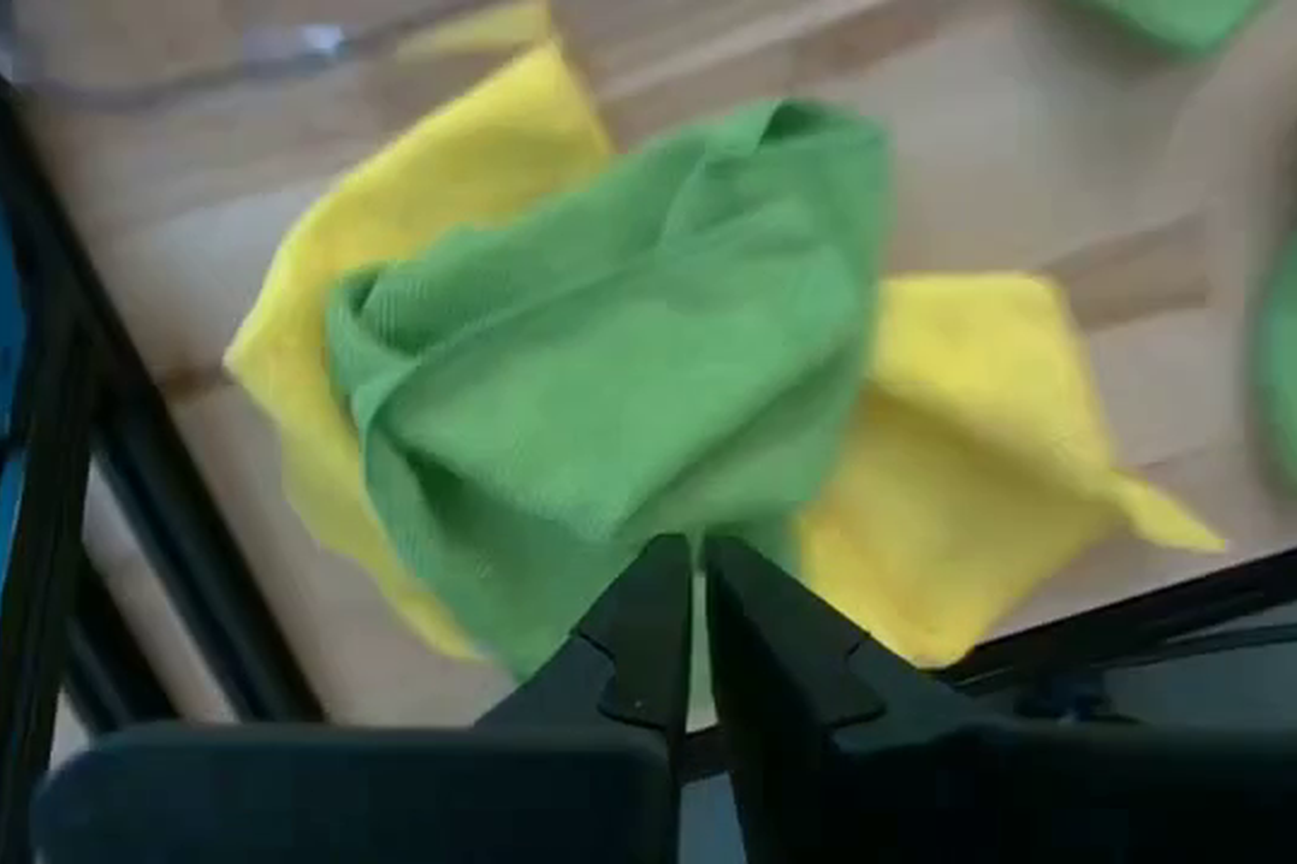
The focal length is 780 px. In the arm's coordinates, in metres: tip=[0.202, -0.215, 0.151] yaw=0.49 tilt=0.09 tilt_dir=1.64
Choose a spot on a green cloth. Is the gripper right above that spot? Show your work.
Green cloth: at (597, 364)
Where the gripper would land: (660, 416)
Offset right in the image ≈ -0.015 m
Offset up in the image ≈ 0.014 m
Image right, in the arm's axes = (cos(yaw), sin(yaw)) = (cos(0.49), sin(0.49)) = (0.882, 0.471)
Image up, in the arm's axes = (-sin(yaw), cos(yaw)) = (-0.471, 0.882)
Move = offset right × image right + offset up × image up = -0.015 × (0.882, 0.471) + 0.014 × (-0.471, 0.882) = (-0.020, 0.005) m
Target = tip + move = (0.202, -0.215) + (-0.020, 0.005) = (0.182, -0.210) m
Distance to move = √((-0.020)² + 0.005²) = 0.021 m
Lined up (within 0.02 m)? 0.021 ≥ 0.02, so no
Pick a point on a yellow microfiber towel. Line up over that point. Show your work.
Yellow microfiber towel: at (973, 494)
Where the gripper would land: (660, 416)
Offset right in the image ≈ 0.106 m
Offset up in the image ≈ -0.037 m
Image right, in the arm's axes = (cos(yaw), sin(yaw)) = (cos(0.49), sin(0.49)) = (0.882, 0.471)
Image up, in the arm's axes = (-sin(yaw), cos(yaw)) = (-0.471, 0.882)
Move = offset right × image right + offset up × image up = 0.106 × (0.882, 0.471) + (-0.037) × (-0.471, 0.882) = (0.111, 0.017) m
Target = tip + move = (0.202, -0.215) + (0.111, 0.017) = (0.313, -0.198) m
Distance to move = √(0.111² + 0.017²) = 0.112 m
Lined up to begin with (within 0.02 m)? 0.112 ≥ 0.02, so no
